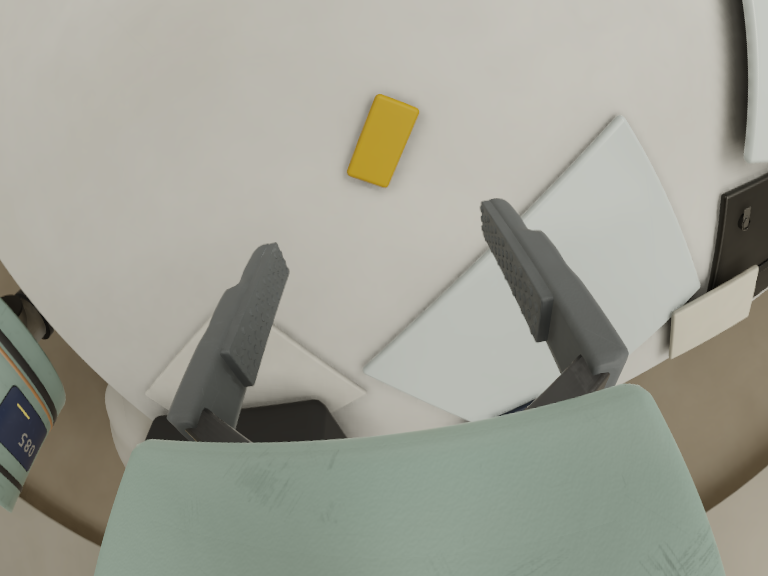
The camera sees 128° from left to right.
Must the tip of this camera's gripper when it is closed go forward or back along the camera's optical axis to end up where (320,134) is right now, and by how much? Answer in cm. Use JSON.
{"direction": "forward", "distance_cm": 6.0}

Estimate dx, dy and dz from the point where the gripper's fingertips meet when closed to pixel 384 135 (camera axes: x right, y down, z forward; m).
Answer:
(0.002, -0.070, 0.056)

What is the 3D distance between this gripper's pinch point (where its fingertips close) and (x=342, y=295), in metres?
0.135

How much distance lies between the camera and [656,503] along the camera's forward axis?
0.080ft

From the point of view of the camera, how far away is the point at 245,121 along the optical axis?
0.185 meters

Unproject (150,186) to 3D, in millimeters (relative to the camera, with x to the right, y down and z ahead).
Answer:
(-169, -74, 202)

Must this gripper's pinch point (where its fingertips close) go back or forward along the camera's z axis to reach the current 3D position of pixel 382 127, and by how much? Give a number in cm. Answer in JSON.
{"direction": "forward", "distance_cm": 5.3}

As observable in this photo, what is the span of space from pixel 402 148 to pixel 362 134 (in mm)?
25

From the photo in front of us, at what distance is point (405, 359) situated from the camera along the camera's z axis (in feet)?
0.959

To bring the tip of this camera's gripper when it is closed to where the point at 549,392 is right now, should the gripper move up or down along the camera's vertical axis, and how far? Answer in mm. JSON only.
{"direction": "down", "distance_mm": 40}

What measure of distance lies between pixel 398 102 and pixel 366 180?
5.2cm

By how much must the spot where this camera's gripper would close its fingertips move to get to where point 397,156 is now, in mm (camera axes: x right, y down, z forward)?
(10, -59, 63)

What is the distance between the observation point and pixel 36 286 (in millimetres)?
240

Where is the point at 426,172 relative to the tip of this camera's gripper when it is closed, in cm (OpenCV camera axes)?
(2.9, -5.4, 7.7)

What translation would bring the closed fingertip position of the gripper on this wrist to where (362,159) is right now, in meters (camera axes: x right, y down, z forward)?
(-0.011, -0.057, 0.063)

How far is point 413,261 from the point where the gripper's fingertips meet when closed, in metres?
0.117

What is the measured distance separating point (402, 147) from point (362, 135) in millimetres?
25

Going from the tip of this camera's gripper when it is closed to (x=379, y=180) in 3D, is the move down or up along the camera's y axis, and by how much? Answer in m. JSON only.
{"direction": "up", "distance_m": 0.046}

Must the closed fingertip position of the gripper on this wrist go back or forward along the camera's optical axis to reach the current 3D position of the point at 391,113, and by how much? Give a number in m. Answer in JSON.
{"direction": "forward", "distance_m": 0.048}

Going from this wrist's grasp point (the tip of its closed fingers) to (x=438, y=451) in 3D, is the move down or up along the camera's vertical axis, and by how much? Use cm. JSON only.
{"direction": "down", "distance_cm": 4.0}
